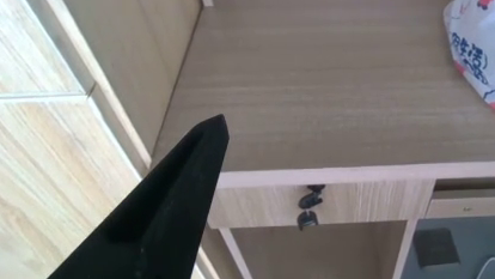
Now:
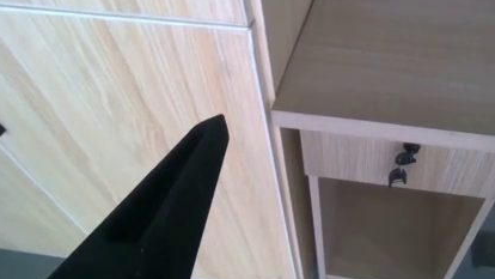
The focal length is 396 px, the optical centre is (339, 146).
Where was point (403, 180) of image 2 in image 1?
[314, 221]
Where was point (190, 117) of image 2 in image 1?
[53, 195]
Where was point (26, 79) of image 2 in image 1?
out of view
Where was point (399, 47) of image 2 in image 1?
[290, 76]
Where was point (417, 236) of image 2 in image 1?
[359, 251]
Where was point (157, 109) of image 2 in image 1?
[11, 192]
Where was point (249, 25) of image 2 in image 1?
[88, 92]
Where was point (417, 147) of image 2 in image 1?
[321, 187]
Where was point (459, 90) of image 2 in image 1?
[357, 117]
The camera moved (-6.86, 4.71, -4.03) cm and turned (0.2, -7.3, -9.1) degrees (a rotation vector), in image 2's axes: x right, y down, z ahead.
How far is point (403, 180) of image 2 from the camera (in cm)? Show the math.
In image 1: (314, 221)
Lens distortion: small
Corrected for the turn = (314, 221) rotated by (-0.2, 7.3, 9.1) degrees = (353, 221)
Disparity in x = 353 - 403 = -50 px
Pixels from centre = 353 - 339 = 14 px
Depth = (focal length * move right - pixels from centre * move ahead) / disparity = (396 * (-6.86) - 14 * (-4.03)) / (-50) = (-2716.56 - (-56.42)) / (-50) = -2660.14 / (-50) = 53.2 cm
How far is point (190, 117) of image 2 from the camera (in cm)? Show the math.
In image 1: (53, 195)
Lens distortion: small
Corrected for the turn = (53, 195) rotated by (-0.2, 7.3, 9.1) degrees = (120, 154)
Disparity in x = 120 - 190 = -70 px
Pixels from centre = 120 - 339 = -219 px
Depth = (focal length * move right - pixels from centre * move ahead) / disparity = (396 * (-6.86) - (-219) * (-4.03)) / (-70) = (-2716.56 - 882.57) / (-70) = -3599.13 / (-70) = 51.4 cm
